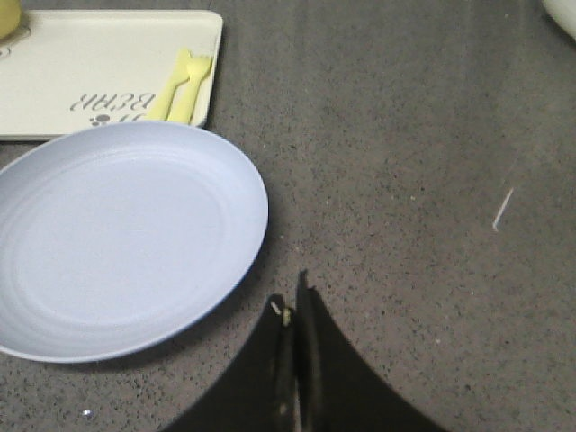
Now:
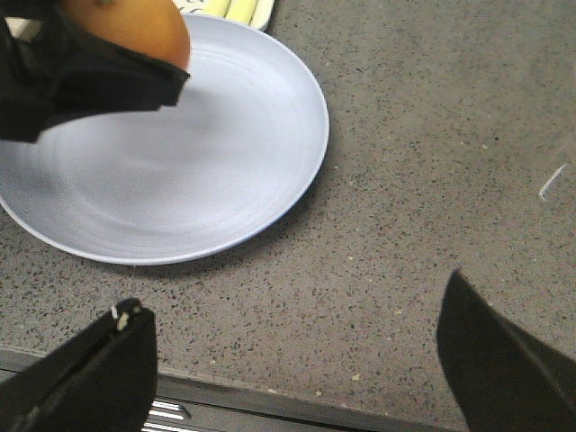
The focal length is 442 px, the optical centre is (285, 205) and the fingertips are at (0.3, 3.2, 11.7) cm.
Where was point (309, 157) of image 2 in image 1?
[253, 232]
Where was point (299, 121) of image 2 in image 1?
[242, 201]
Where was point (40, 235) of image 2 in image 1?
[2, 346]
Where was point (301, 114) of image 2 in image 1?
[243, 194]
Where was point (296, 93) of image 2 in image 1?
[237, 176]
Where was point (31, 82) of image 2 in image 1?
out of view
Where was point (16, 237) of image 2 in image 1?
out of view
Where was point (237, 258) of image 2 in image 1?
[196, 337]
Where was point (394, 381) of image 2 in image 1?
out of view
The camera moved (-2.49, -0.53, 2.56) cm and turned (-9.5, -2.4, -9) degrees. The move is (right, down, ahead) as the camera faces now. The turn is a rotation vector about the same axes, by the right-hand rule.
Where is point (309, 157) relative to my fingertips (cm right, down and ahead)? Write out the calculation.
Match in image 1: (253, 232)
Lens distortion: small
Without the rotation = (253, 232) rotated by (9.5, 2.4, 9) degrees = (273, 155)
Parallax in x = 273 - 309 = -36 px
Pixels from centre = 273 - 285 = -12 px
Depth = (focal length · move right - pixels from centre · move ahead) / parallax = (442 · (-2.49) - (-12) · 2.56) / (-36) = (-1100.58 - (-30.72)) / (-36) = -1069.86 / (-36) = 29.7 cm
Right of the camera = (x - centre x) · depth / focal length = (309 - 285) · 29.7 / 442 = 1.6 cm
Down from the camera = (y - centre y) · depth / focal length = (157 - 205) · 29.7 / 442 = -3.2 cm
Offset = (right, down, depth) - fingertips = (1.6, -3.2, 29.7) - (0.3, 3.2, 11.7) = (1.3, -6.4, 18.0) cm
Would the fingertips close on that exact spot? no
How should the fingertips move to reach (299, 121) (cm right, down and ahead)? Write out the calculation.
Match in image 1: (242, 201)
Lens distortion: small
Without the rotation = (242, 201) rotated by (9.5, 2.4, 9) degrees = (267, 122)
Parallax in x = 267 - 299 = -32 px
Pixels from centre = 267 - 285 = -18 px
Depth = (focal length · move right - pixels from centre · move ahead) / parallax = (442 · (-2.49) - (-18) · 2.56) / (-32) = (-1100.58 - (-46.08)) / (-32) = -1054.5 / (-32) = 33.0 cm
Right of the camera = (x - centre x) · depth / focal length = (299 - 285) · 33.0 / 442 = 1.0 cm
Down from the camera = (y - centre y) · depth / focal length = (121 - 205) · 33.0 / 442 = -6.3 cm
Offset = (right, down, depth) - fingertips = (1.0, -6.3, 33.0) - (0.3, 3.2, 11.7) = (0.7, -9.5, 21.3) cm
Would the fingertips close on that exact spot? no
